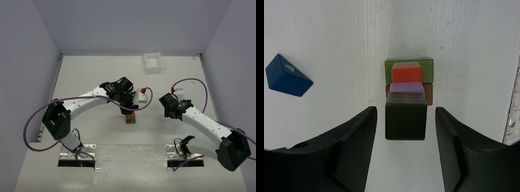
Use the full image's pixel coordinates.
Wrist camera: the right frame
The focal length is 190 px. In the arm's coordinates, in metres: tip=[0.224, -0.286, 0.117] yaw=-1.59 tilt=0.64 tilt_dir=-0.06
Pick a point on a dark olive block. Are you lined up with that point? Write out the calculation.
Dark olive block: pixel (405, 121)
Where the gripper would land, going straight down: (403, 120)
Offset right in the picture ≈ 0.002 m
Offset up in the picture ≈ 0.001 m
Picture right, in the arm's axes = (cos(yaw), sin(yaw)) = (cos(-1.59), sin(-1.59)) = (-0.019, -1.000)
Picture up, in the arm's axes = (-sin(yaw), cos(yaw)) = (1.000, -0.019)
Move = offset right × picture right + offset up × picture up = 0.002 × (-0.019, -1.000) + 0.001 × (1.000, -0.019) = (0.001, -0.002) m
Target = tip + move = (0.224, -0.286) + (0.001, -0.002) = (0.225, -0.288) m
Length of the move = √(0.001² + (-0.002)²) = 0.002 m
Lined up (within 0.02 m)? 0.002 < 0.02, so yes
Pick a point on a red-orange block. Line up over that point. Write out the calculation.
Red-orange block: pixel (406, 73)
Where the gripper would land, going straight down: (403, 120)
Offset right in the picture ≈ 0.002 m
Offset up in the picture ≈ 0.031 m
Picture right, in the arm's axes = (cos(yaw), sin(yaw)) = (cos(-1.59), sin(-1.59)) = (-0.019, -1.000)
Picture up, in the arm's axes = (-sin(yaw), cos(yaw)) = (1.000, -0.019)
Move = offset right × picture right + offset up × picture up = 0.002 × (-0.019, -1.000) + 0.031 × (1.000, -0.019) = (0.031, -0.003) m
Target = tip + move = (0.224, -0.286) + (0.031, -0.003) = (0.255, -0.289) m
Length of the move = √(0.031² + (-0.003)²) = 0.031 m
Lined up to begin with (within 0.02 m)? 0.031 ≥ 0.02, so no
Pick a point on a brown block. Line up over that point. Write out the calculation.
Brown block: pixel (428, 94)
Where the gripper would land, going straight down: (403, 120)
Offset right in the picture ≈ 0.031 m
Offset up in the picture ≈ 0.000 m
Picture right, in the arm's axes = (cos(yaw), sin(yaw)) = (cos(-1.59), sin(-1.59)) = (-0.019, -1.000)
Picture up, in the arm's axes = (-sin(yaw), cos(yaw)) = (1.000, -0.019)
Move = offset right × picture right + offset up × picture up = 0.031 × (-0.019, -1.000) + 0.000 × (1.000, -0.019) = (-0.001, -0.031) m
Target = tip + move = (0.224, -0.286) + (-0.001, -0.031) = (0.223, -0.317) m
Length of the move = √((-0.001)² + (-0.031)²) = 0.031 m
Lined up to begin with (within 0.02 m)? 0.031 ≥ 0.02, so no
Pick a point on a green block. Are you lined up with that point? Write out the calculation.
Green block: pixel (409, 63)
Where the gripper would land, going straight down: (403, 120)
Offset right in the picture ≈ 0.006 m
Offset up in the picture ≈ 0.040 m
Picture right, in the arm's axes = (cos(yaw), sin(yaw)) = (cos(-1.59), sin(-1.59)) = (-0.019, -1.000)
Picture up, in the arm's axes = (-sin(yaw), cos(yaw)) = (1.000, -0.019)
Move = offset right × picture right + offset up × picture up = 0.006 × (-0.019, -1.000) + 0.040 × (1.000, -0.019) = (0.040, -0.007) m
Target = tip + move = (0.224, -0.286) + (0.040, -0.007) = (0.264, -0.293) m
Length of the move = √(0.040² + (-0.007)²) = 0.041 m
Lined up (within 0.02 m)? 0.041 ≥ 0.02, so no
